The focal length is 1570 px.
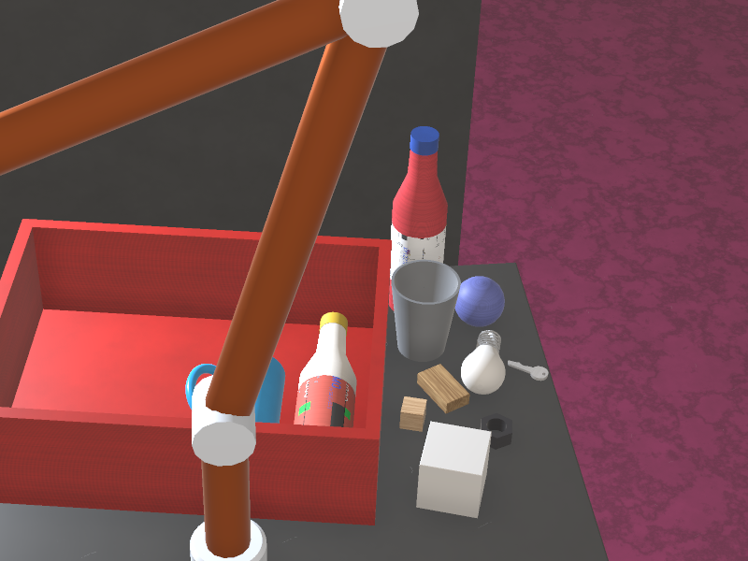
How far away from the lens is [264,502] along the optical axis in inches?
59.87

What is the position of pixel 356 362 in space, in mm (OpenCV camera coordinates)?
(-19, 89, 1709)

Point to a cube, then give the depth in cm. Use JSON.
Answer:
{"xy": [412, 413], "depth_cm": 162.1}

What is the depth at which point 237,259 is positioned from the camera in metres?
1.698

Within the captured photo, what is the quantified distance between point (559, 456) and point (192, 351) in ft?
1.364

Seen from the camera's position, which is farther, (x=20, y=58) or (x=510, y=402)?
(x=20, y=58)

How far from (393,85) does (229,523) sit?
0.843m

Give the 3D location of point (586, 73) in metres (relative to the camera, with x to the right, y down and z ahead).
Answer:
(0.488, -0.475, 3.595)

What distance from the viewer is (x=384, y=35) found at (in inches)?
43.13

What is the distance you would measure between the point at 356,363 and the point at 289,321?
0.323 feet

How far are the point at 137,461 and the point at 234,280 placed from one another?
0.293 metres

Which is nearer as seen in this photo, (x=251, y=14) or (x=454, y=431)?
(x=251, y=14)

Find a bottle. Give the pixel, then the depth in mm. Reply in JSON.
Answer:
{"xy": [419, 206], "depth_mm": 1679}

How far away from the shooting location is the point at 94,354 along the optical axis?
1.704 m

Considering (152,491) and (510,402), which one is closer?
(152,491)

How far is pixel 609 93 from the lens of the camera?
3.532 metres

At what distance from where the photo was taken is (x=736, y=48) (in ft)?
12.151

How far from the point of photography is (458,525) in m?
1.539

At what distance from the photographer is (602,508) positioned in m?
2.573
